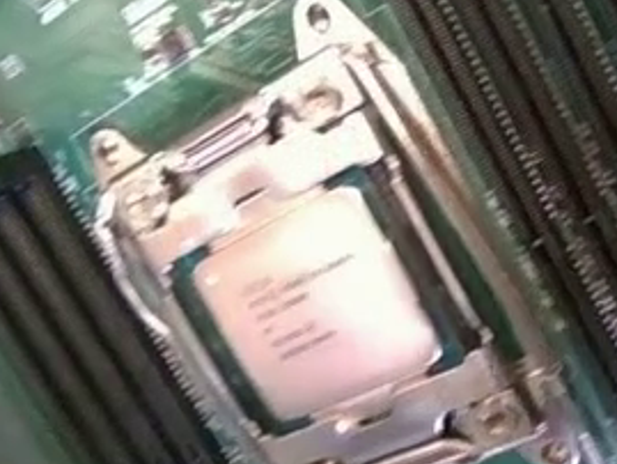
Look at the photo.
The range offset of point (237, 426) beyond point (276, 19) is 30 millimetres.
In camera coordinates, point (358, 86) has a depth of 165 millimetres.
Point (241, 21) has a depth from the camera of 177 millimetres.
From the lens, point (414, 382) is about 176 millimetres away.
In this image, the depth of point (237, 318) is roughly 188 millimetres.
